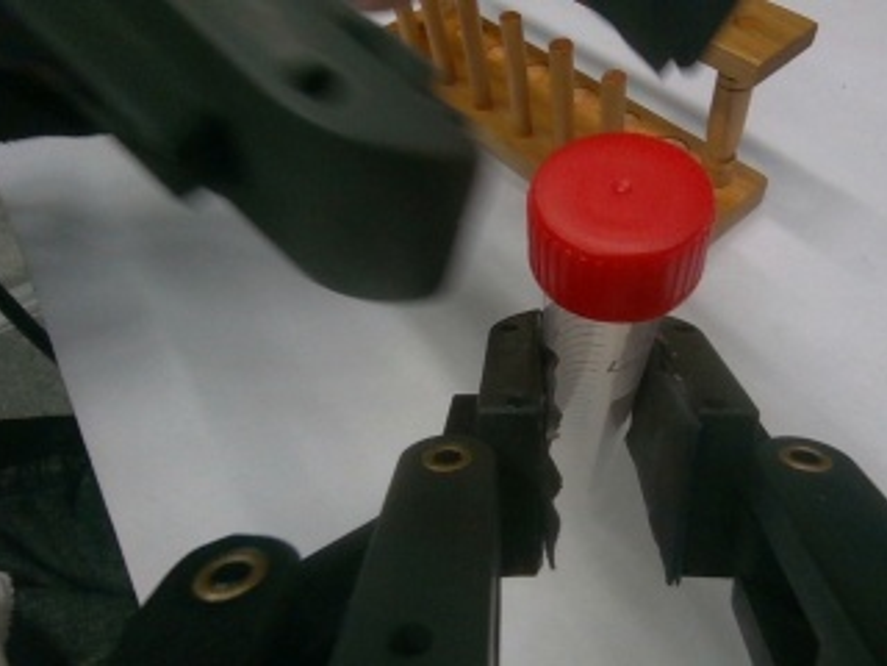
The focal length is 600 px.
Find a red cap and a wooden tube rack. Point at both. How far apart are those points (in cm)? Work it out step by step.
Red cap: pixel (619, 195), depth ≈ 6.0 cm
Wooden tube rack: pixel (514, 92), depth ≈ 27.6 cm
Offset in the image plane ≈ 9.7 cm
Depth offset = 27.6 - 6.0 = 21.6 cm
Distance = √(offset in the image plane² + depth offset²) = √(9.7² + 21.6²) = 23.7 cm
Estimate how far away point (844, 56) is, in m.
0.340
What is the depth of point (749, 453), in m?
0.074
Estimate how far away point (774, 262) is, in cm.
26.1
